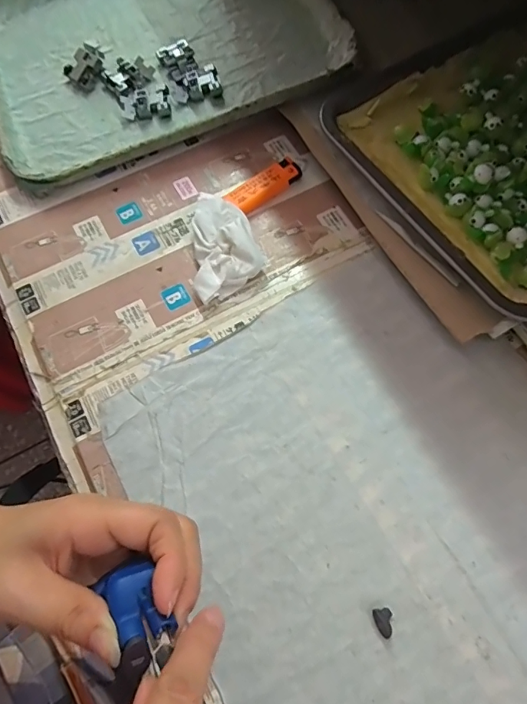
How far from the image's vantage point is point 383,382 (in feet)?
1.093

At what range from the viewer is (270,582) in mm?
282

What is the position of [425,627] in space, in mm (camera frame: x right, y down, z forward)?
(102, 174, 269)

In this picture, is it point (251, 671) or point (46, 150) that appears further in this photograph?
point (46, 150)

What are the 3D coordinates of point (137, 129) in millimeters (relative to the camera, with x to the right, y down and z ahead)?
(-118, -208, 420)

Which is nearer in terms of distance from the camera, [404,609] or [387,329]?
[404,609]

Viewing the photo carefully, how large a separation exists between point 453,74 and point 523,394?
0.300m

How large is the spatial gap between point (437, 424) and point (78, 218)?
0.347 metres

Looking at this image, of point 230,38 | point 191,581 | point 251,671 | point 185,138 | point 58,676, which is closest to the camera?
point 191,581

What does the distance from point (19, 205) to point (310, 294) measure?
0.893 feet

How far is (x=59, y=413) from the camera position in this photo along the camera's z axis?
32.9cm

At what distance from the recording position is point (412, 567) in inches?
11.18

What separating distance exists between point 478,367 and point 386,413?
3.19 inches

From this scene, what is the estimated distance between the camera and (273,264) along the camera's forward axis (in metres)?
0.374

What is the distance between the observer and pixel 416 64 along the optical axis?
0.414m

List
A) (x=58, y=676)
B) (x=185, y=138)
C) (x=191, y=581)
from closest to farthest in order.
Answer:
1. (x=191, y=581)
2. (x=58, y=676)
3. (x=185, y=138)

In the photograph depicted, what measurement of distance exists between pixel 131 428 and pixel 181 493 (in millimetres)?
61

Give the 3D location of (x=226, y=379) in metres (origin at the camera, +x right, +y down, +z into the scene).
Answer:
(-0.029, 0.022, 0.334)

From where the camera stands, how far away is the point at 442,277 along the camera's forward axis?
343 millimetres

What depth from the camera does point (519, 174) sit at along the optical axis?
1.170ft

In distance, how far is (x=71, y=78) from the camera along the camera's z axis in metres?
0.437

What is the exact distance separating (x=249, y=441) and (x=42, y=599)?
165 millimetres

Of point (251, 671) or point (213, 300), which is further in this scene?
point (213, 300)
